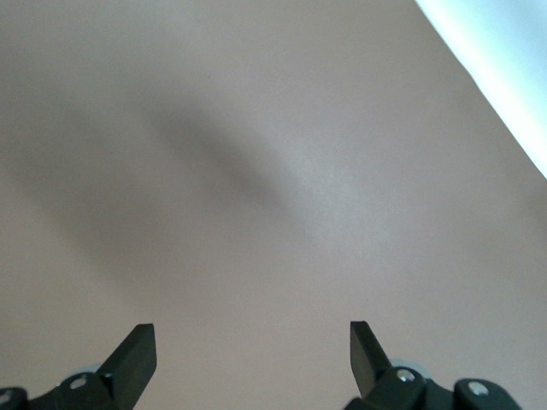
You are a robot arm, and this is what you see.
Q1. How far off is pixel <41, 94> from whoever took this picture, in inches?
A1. approximately 18 inches

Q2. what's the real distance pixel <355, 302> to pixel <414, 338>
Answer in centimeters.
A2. approximately 11 centimeters

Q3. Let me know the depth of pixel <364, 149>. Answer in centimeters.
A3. approximately 48 centimeters

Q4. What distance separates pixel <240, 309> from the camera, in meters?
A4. approximately 0.51 meters

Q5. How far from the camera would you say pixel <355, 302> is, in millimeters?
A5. approximately 505 millimeters

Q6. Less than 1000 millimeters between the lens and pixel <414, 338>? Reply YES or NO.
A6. YES

